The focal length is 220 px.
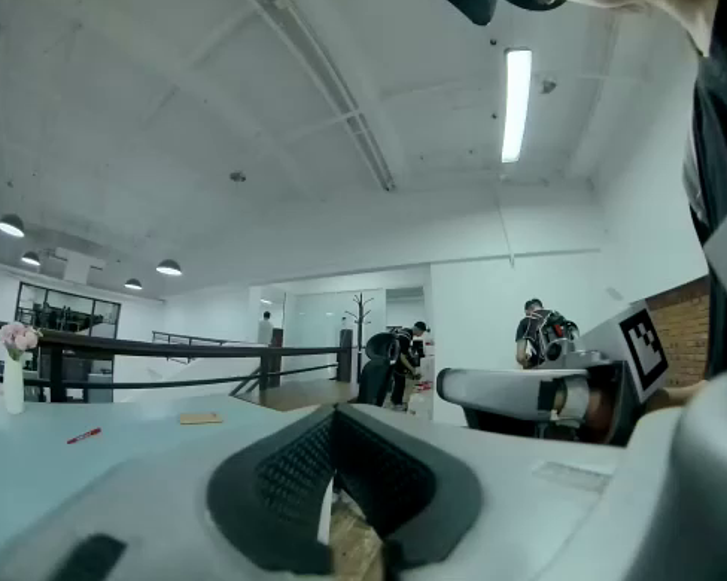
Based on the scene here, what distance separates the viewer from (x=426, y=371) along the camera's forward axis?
12.838ft

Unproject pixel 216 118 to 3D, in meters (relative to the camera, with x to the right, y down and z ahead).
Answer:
(-1.794, -2.250, 2.105)

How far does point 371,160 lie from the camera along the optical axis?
2.93 m

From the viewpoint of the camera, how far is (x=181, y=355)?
106.9cm

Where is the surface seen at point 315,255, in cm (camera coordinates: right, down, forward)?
(-82.8, -61.3, 380.2)

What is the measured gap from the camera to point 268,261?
13.506 ft

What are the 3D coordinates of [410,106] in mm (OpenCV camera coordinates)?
(577, -2040, 2126)

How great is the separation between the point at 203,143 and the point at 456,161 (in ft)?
11.94

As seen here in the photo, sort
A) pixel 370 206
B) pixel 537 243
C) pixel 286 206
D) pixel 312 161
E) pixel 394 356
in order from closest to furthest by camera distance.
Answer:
pixel 394 356, pixel 537 243, pixel 312 161, pixel 370 206, pixel 286 206

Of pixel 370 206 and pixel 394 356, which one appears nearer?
pixel 394 356

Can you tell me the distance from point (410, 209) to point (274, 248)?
258.2 cm

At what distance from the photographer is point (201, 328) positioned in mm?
4839

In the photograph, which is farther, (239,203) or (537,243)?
(239,203)

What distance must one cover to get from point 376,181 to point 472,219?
1539 millimetres

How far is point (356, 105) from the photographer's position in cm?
199.6

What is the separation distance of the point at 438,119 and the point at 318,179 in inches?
82.35

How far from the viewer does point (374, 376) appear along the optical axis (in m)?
1.31

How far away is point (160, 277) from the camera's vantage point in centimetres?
527.6

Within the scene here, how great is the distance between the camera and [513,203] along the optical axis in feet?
9.28

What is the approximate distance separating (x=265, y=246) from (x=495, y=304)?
13.306ft

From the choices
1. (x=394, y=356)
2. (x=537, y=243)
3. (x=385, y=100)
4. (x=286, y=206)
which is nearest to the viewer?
(x=394, y=356)

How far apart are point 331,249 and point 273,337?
191.4cm

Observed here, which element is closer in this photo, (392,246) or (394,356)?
(394,356)
